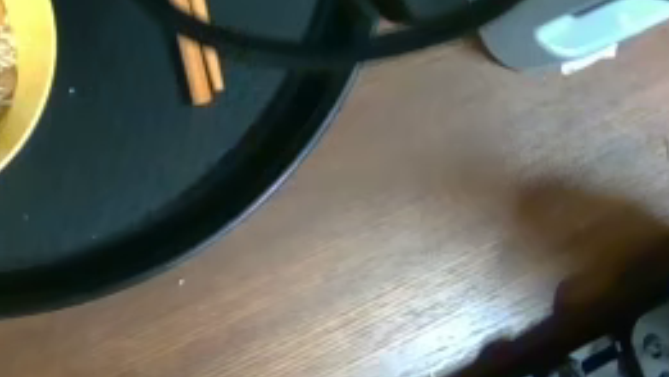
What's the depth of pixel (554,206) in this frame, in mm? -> around 438 millimetres
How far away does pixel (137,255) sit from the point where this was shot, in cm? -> around 33.8 centimetres
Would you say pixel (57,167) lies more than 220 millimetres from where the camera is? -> yes
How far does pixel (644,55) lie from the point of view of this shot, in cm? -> around 46.0 centimetres
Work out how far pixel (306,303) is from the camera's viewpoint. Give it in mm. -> around 383 millimetres
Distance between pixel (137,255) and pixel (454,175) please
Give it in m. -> around 0.160 metres
